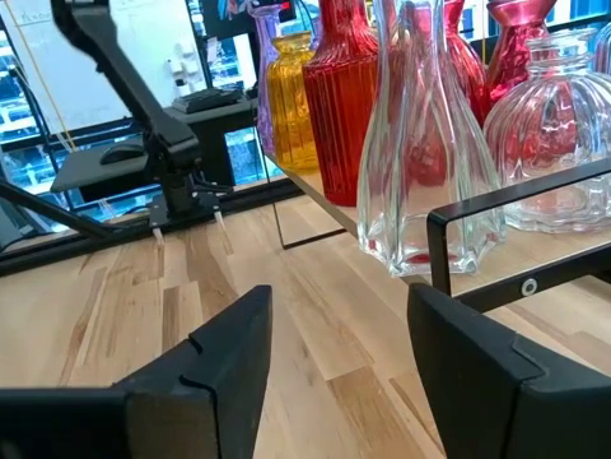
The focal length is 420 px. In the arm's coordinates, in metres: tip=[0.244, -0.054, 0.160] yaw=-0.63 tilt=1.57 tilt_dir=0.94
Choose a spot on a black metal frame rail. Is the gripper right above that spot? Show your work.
Black metal frame rail: at (602, 256)
Where the gripper would land: below the picture
Gap right in the picture ≈ 0.109 m
Gap up in the picture ≈ 0.058 m
Picture right, in the arm's axes = (cos(yaw), sin(yaw)) = (cos(-0.63), sin(-0.63)) = (0.808, -0.589)
Picture up, in the arm's axes = (-sin(yaw), cos(yaw)) = (0.589, 0.808)
Move = gap right × picture right + gap up × picture up = 0.109 × (0.808, -0.589) + 0.058 × (0.589, 0.808) = (0.122, -0.017) m
New position = tip + move = (0.244, -0.054) + (0.122, -0.017) = (0.366, -0.071) m
Length of the move = √(0.122² + (-0.017)²) = 0.123 m
Lined up (within 0.02 m)? 0.123 ≥ 0.02, so no
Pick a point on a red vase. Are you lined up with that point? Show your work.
Red vase: at (341, 68)
Where the gripper would land: below the picture
Gap right in the picture ≈ 0.022 m
Gap up in the picture ≈ 0.156 m
Picture right, in the arm's axes = (cos(yaw), sin(yaw)) = (cos(-0.63), sin(-0.63)) = (0.808, -0.589)
Picture up, in the arm's axes = (-sin(yaw), cos(yaw)) = (0.589, 0.808)
Move = gap right × picture right + gap up × picture up = 0.022 × (0.808, -0.589) + 0.156 × (0.589, 0.808) = (0.110, 0.113) m
New position = tip + move = (0.244, -0.054) + (0.110, 0.113) = (0.354, 0.059) m
Length of the move = √(0.110² + 0.113²) = 0.158 m
Lined up (within 0.02 m)? 0.158 ≥ 0.02, so no
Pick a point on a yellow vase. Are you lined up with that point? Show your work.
Yellow vase: at (297, 157)
Where the gripper would land: below the picture
Gap right in the picture ≈ -0.017 m
Gap up in the picture ≈ 0.270 m
Picture right, in the arm's axes = (cos(yaw), sin(yaw)) = (cos(-0.63), sin(-0.63)) = (0.808, -0.589)
Picture up, in the arm's axes = (-sin(yaw), cos(yaw)) = (0.589, 0.808)
Move = gap right × picture right + gap up × picture up = -0.017 × (0.808, -0.589) + 0.270 × (0.589, 0.808) = (0.145, 0.228) m
New position = tip + move = (0.244, -0.054) + (0.145, 0.228) = (0.389, 0.174) m
Length of the move = √(0.145² + 0.228²) = 0.270 m
Lined up (within 0.02 m)? 0.270 ≥ 0.02, so no
